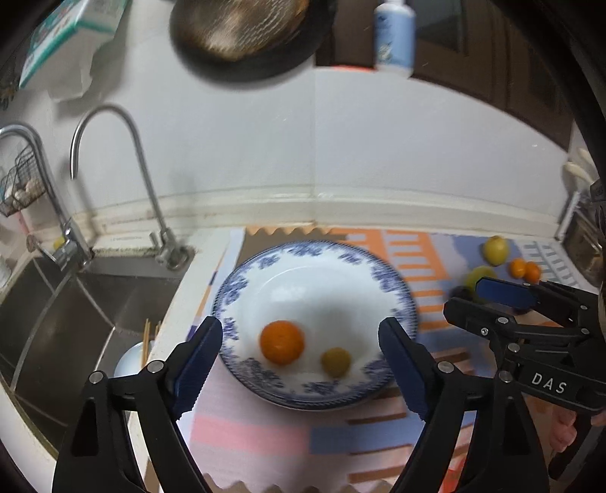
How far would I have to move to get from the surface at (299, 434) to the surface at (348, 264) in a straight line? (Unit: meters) The Euclidean distance from the surface at (299, 434) to the surface at (348, 264) measures 0.206 m.
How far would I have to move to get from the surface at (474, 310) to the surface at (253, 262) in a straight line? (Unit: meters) The Euclidean distance from the surface at (474, 310) to the surface at (253, 262) measures 0.249 m.
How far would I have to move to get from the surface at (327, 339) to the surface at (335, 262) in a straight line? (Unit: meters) The Euclidean distance from the surface at (327, 339) to the surface at (335, 262) measures 0.109 m.
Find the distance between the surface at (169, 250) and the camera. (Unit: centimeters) Along the camera's viewing axis, the surface at (169, 250) is 30.7 cm out.
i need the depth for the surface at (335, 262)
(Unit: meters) Seen from the camera, the surface at (335, 262) lies at a depth of 0.296 m.
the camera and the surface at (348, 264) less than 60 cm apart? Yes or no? yes
